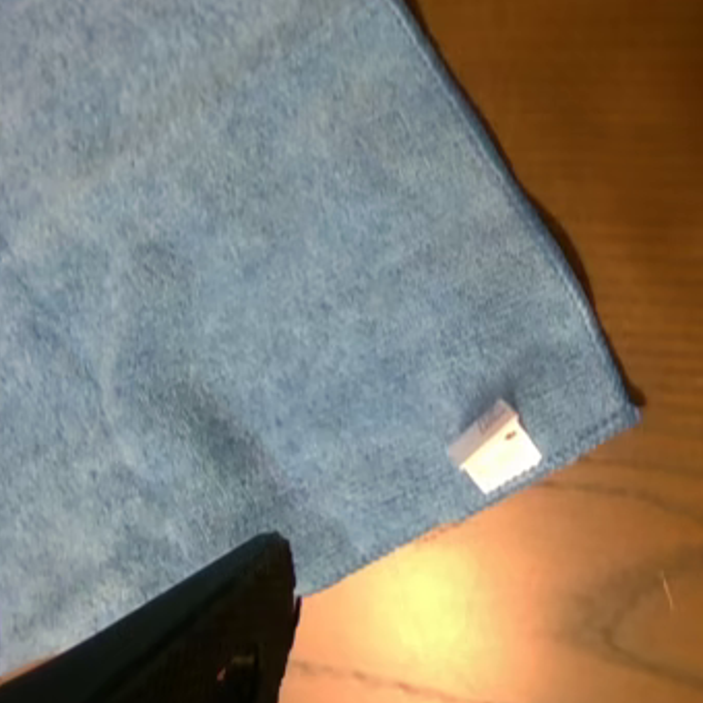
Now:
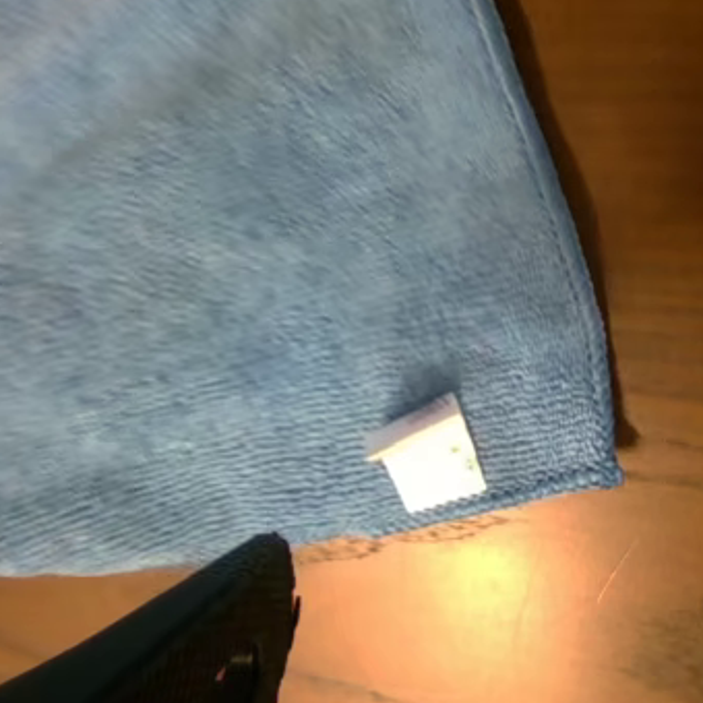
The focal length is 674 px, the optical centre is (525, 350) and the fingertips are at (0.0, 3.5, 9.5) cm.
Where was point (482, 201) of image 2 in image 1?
[490, 243]
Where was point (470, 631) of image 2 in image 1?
[433, 614]
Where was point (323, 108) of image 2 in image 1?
[359, 206]
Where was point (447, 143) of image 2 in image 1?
[452, 208]
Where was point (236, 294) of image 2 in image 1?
[318, 354]
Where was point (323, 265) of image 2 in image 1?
[375, 319]
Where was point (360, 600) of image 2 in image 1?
[348, 597]
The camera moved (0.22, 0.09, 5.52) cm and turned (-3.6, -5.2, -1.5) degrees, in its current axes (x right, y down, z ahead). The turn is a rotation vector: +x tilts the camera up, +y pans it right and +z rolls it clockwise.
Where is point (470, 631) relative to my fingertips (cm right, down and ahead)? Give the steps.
Match in image 1: (433, 614)
Lens distortion: small
With the camera's turn undone = (433, 614) rotated by (3.6, 5.2, 1.5) degrees = (490, 563)
Disparity in y = 563 - 631 = -68 px
Pixels from centre = 563 - 350 = 213 px
Depth = (focal length * move down - pixels from centre * move ahead) / disparity = (674 * 0.09 - 213 * 5.52) / (-68) = (60.66 - 1175.76) / (-68) = -1115.1 / (-68) = 16.4 cm
Right of the camera = (x - centre x) * depth / focal length = (470 - 525) * 16.4 / 674 = -1.3 cm
Down from the camera = (y - centre y) * depth / focal length = (631 - 350) * 16.4 / 674 = 6.8 cm
Offset = (right, down, depth) - fingertips = (-1.3, 6.8, 16.4) - (0.0, 3.5, 9.5) = (-1.3, 3.3, 6.9) cm
Between the fingers? no
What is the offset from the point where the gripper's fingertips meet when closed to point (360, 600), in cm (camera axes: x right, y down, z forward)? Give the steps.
Match in image 1: (348, 597)
Lens distortion: small
With the camera's turn undone = (348, 597) rotated by (3.6, 5.2, 1.5) degrees = (409, 542)
Disparity in y = 542 - 600 = -58 px
Pixels from centre = 542 - 350 = 192 px
Depth = (focal length * move down - pixels from centre * move ahead) / disparity = (674 * 0.09 - 192 * 5.52) / (-58) = (60.66 - 1059.84) / (-58) = -999.18 / (-58) = 17.2 cm
Right of the camera = (x - centre x) * depth / focal length = (360 - 525) * 17.2 / 674 = -4.2 cm
Down from the camera = (y - centre y) * depth / focal length = (600 - 350) * 17.2 / 674 = 6.4 cm
Offset = (right, down, depth) - fingertips = (-4.2, 6.4, 17.2) - (0.0, 3.5, 9.5) = (-4.2, 2.9, 7.7) cm
Between the fingers? no
